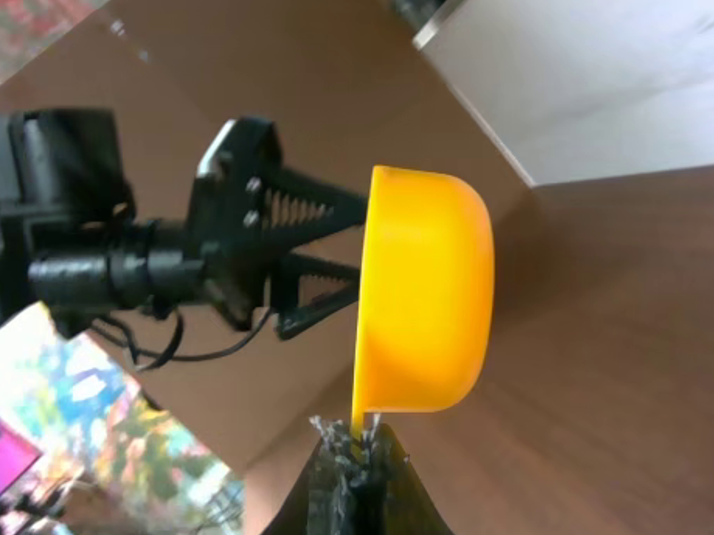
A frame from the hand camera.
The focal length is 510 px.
What's the straight distance from point (649, 296) over to point (55, 402) in m?
2.376
What's the straight distance from point (412, 112) over to point (581, 369) in m?
0.632
What's the straight distance from point (576, 163) over to point (464, 242) in m?
0.825
